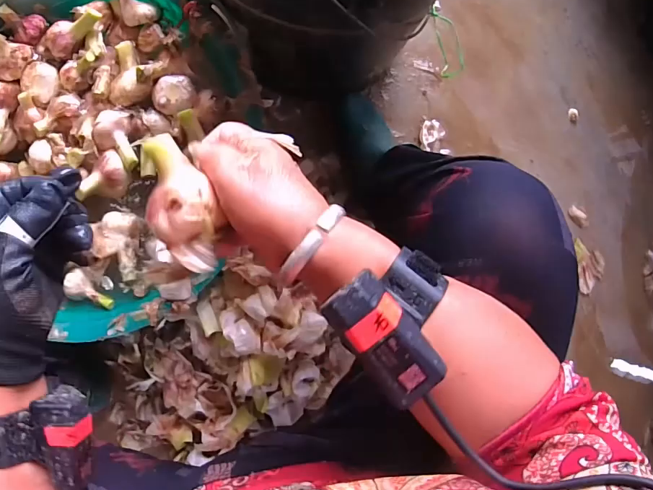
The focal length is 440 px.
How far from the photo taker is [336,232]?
25.4cm

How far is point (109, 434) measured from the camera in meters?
0.629

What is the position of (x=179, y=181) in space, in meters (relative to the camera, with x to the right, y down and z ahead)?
(-0.090, -0.040, 0.262)

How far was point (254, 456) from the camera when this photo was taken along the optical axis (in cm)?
33.8

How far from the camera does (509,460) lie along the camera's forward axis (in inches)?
8.78

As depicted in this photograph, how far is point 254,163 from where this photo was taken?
0.835ft

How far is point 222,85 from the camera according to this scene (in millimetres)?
543

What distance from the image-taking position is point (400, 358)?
0.209 meters

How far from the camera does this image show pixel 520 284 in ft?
0.884

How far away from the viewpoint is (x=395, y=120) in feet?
2.335

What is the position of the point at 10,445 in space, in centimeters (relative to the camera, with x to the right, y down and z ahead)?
(-18.4, 12.9, 20.0)

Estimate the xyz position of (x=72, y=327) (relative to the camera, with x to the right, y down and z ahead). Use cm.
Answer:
(-31.7, 10.8, 48.9)
